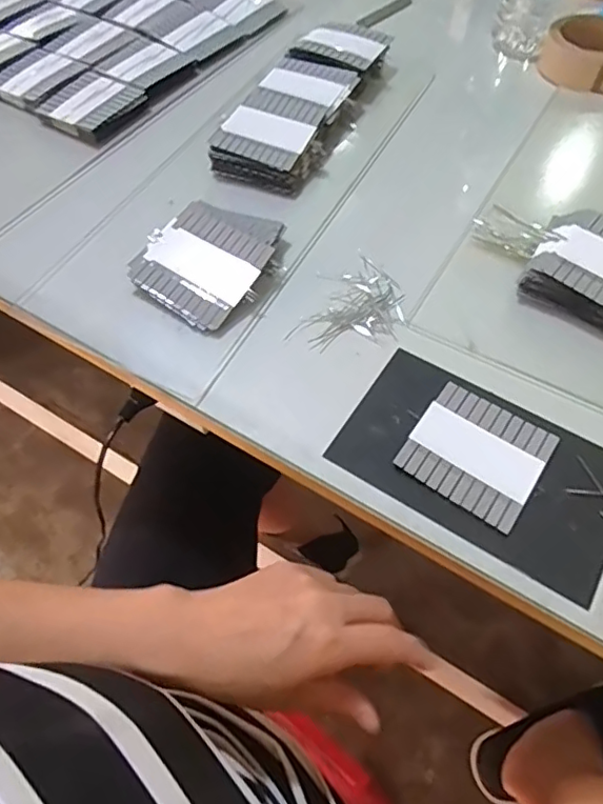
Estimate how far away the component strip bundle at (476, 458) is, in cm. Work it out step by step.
Edge pixels: (414, 425), (534, 489)
Physical size ≈ 8.7 cm
Size in the image = √((534 − 414)² + (489 − 425)²) = 136 px
Focal length ≈ 590 px
Distance = focal length × physical size ÷ size in the image = 590 × 8.7 ÷ 136 = 37.7 cm
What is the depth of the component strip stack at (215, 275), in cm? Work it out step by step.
Edge pixels: (263, 218), (188, 326)
Physical size ≈ 10.4 cm
Size in the image = √((263 − 188)² + (326 − 218)²) = 131 px
Distance = focal length × physical size ÷ size in the image = 590 × 10.4 ÷ 131 = 46.8 cm
